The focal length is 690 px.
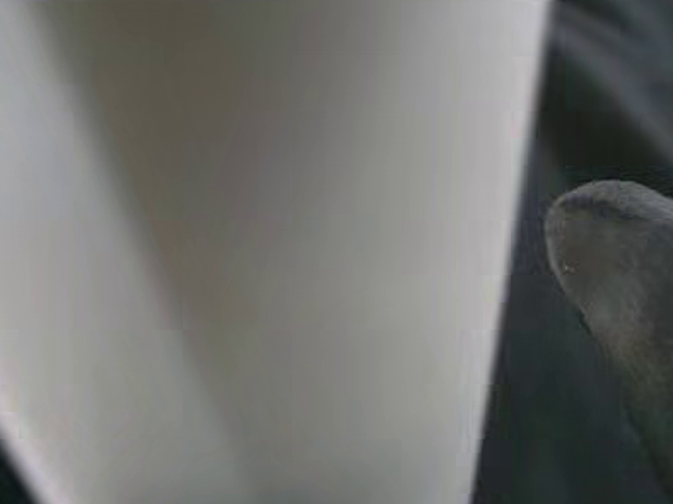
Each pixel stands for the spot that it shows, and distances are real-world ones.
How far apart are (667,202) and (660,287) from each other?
3.0 centimetres

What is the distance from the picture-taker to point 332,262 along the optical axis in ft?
0.209

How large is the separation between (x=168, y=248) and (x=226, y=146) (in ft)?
0.040

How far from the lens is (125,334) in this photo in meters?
0.062

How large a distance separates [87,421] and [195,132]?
0.097 feet

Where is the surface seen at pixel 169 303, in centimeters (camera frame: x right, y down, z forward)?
(-1.5, 0.5, 6.2)

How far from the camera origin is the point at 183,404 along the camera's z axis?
64 mm

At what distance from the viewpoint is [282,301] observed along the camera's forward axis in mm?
65

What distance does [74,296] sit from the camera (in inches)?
2.43

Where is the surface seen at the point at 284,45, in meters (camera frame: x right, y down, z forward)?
(-0.004, -0.015, 0.050)

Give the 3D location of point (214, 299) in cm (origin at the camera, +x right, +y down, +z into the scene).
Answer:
(-1.1, 0.4, 6.3)

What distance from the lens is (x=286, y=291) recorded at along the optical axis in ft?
0.212

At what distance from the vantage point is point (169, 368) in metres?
0.063

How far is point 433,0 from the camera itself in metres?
0.065

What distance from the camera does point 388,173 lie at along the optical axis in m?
0.061

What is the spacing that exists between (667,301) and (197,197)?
0.167ft
